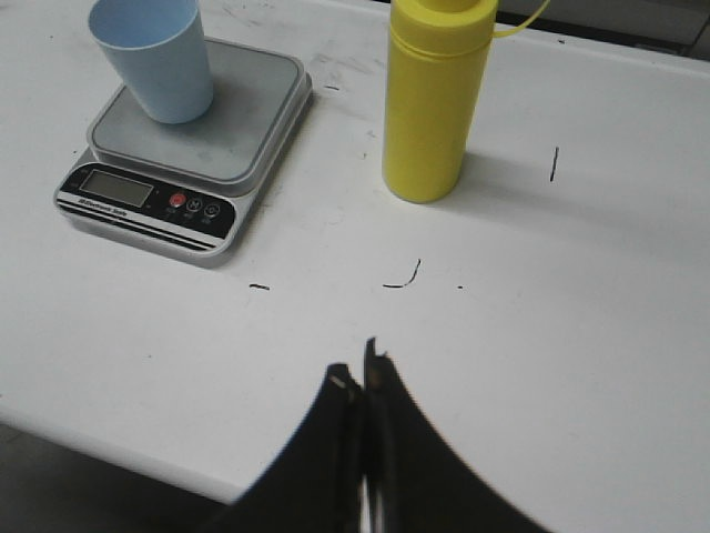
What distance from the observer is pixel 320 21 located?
1.821 feet

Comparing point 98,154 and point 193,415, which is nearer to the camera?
point 193,415

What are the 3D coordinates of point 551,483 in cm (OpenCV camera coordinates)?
(12.1, 13.9, 33.3)

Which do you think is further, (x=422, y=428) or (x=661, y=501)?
(x=661, y=501)

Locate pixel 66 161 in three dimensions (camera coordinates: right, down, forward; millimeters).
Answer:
(-242, -78, 467)

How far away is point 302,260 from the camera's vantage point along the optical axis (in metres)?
0.415

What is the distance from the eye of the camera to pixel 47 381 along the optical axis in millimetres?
370

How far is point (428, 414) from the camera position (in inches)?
13.98

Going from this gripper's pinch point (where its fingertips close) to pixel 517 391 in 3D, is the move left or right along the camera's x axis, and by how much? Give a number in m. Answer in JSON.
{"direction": "right", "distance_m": 0.106}

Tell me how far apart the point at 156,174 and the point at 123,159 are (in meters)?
0.028

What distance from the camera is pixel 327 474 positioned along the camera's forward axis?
0.238 ft

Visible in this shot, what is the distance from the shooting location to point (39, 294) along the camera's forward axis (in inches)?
15.87

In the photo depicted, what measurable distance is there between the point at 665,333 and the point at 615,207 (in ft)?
0.354

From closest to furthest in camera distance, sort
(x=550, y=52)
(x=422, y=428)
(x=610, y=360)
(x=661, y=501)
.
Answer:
(x=422, y=428), (x=661, y=501), (x=610, y=360), (x=550, y=52)

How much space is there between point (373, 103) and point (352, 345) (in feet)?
0.763

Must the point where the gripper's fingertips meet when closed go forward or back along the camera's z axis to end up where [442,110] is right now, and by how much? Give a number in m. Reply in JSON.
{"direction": "forward", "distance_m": 0.232}

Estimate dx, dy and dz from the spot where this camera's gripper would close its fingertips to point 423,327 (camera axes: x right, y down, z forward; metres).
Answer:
(0.048, 0.020, 0.270)

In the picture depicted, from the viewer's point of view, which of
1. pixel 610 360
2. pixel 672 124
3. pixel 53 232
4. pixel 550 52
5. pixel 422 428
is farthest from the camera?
pixel 550 52

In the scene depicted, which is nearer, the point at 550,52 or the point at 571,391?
the point at 571,391

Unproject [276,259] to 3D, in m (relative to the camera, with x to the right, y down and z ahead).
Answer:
(-0.057, 0.004, 0.416)

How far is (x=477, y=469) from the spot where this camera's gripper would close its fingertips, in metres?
0.254

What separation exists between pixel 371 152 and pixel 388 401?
15.44 inches

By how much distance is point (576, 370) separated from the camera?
368mm

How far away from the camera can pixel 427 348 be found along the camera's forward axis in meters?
0.378

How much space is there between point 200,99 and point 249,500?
0.401 meters

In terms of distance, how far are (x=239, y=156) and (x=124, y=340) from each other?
0.158 metres

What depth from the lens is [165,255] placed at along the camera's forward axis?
41.7 cm
